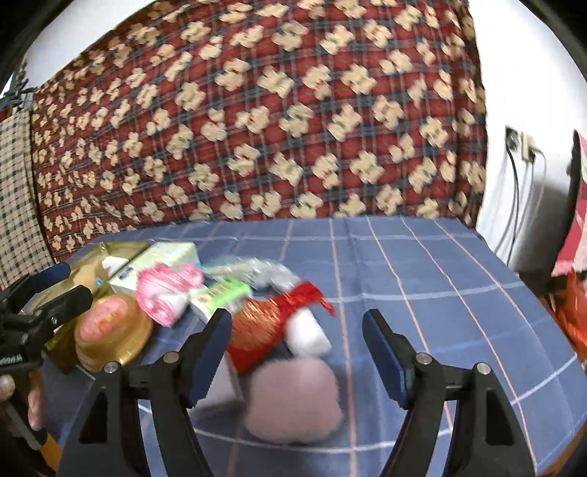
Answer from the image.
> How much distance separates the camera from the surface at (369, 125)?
About 16.6 inches.
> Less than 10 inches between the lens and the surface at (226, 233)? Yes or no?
No.
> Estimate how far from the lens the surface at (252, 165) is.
About 18.9 inches.
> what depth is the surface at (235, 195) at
About 20.5 inches.
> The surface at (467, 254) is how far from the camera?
About 13.5 inches.
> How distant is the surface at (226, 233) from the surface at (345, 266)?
About 11.1 inches.
